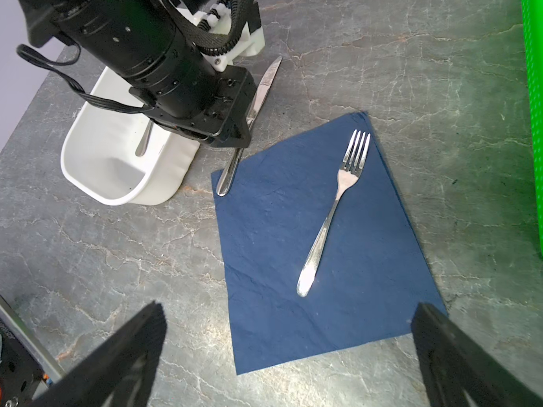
Q1. If the camera image were mistakenly flipped horizontally, would the fork at (333, 214) appear to the left or right of the gripper?
A1. left

Q2. Supposing the image were spun a quarter turn four times, would the spoon at (144, 140) lie to the left or right of the knife at (265, 83)?
A2. left

Q3. Which direction, right or left, do you sweep the fork at (333, 214) to get it farther from the gripper, as the camera sees it?
A3. right

Q4. Is the spoon at (144, 140)'s center x pixel coordinate less than the knife at (265, 83)'s?
A4. yes

